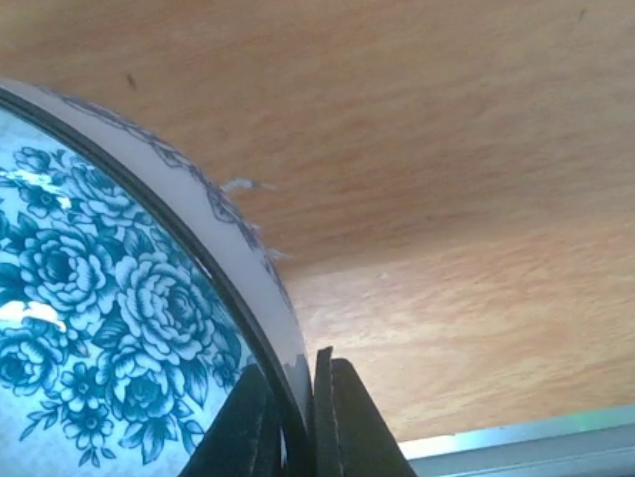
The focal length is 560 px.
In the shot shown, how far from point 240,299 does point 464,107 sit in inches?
3.84

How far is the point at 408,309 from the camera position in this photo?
16.2 centimetres

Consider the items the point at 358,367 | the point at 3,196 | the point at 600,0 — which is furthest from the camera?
the point at 358,367

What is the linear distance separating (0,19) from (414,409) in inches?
6.25

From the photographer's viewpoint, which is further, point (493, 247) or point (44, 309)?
point (493, 247)

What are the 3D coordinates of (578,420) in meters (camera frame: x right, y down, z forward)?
(0.076, 0.053, 0.171)

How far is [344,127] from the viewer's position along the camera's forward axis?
0.488 ft

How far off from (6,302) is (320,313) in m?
0.08

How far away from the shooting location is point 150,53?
144 mm

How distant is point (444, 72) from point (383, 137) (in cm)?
2.3

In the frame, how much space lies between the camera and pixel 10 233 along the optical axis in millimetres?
121

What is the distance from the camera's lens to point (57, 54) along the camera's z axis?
14.4 cm

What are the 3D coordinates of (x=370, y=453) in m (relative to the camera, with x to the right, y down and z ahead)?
(0.006, 0.023, 0.063)

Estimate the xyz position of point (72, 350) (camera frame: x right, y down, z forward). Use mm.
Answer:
(-58, 27, 133)

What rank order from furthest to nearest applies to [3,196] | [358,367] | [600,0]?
[358,367] > [600,0] > [3,196]

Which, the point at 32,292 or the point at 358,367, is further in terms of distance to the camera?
the point at 358,367

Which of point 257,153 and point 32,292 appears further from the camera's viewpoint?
point 257,153

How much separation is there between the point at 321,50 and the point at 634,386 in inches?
5.13

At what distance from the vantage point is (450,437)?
6.79 inches

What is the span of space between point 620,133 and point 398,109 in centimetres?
5.9

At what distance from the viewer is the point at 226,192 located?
6.03 inches

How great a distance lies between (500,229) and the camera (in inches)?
6.14

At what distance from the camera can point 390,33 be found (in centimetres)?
14.2
